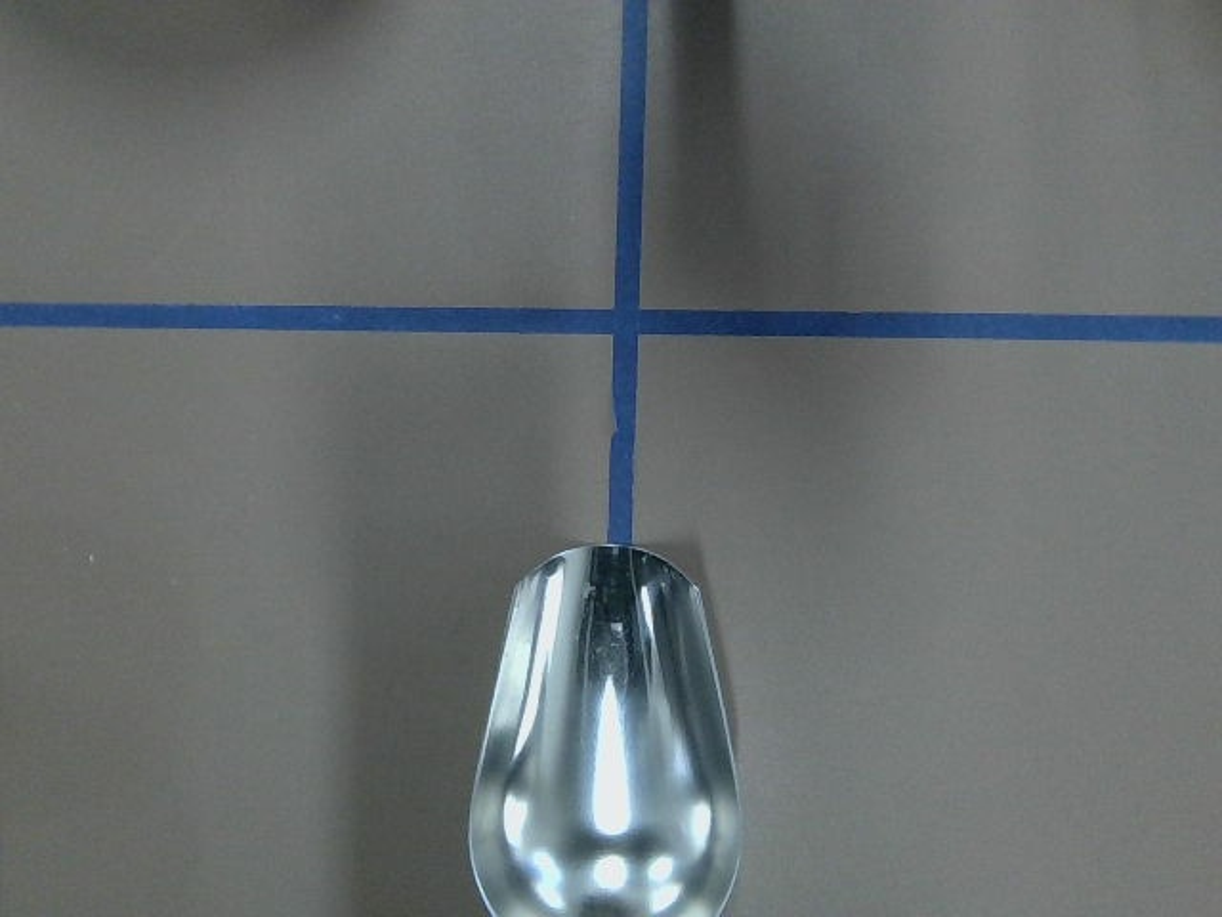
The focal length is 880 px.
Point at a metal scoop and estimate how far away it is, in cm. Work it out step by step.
Location: (604, 803)
Endpoints: (487, 731), (726, 731)
Span in the image = 726 - 487 = 239 px
Real span: about 9.2 cm
Depth = focal length * real span / span in the image = 880 * 9.2 / 239 = 33.9 cm
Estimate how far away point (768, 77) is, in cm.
35.2
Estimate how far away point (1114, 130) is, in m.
0.343
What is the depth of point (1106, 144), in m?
0.343
